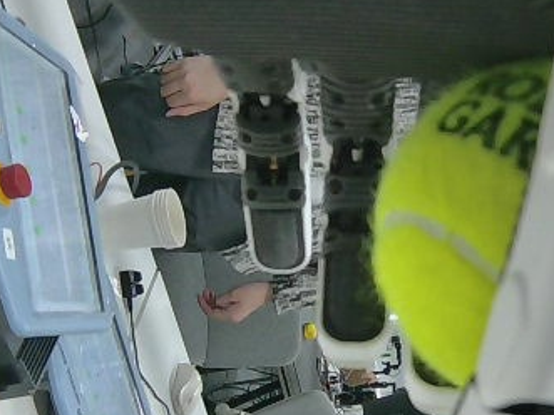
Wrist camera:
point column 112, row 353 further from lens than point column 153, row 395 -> no
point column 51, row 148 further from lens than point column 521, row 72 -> yes
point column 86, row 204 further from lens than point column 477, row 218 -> yes
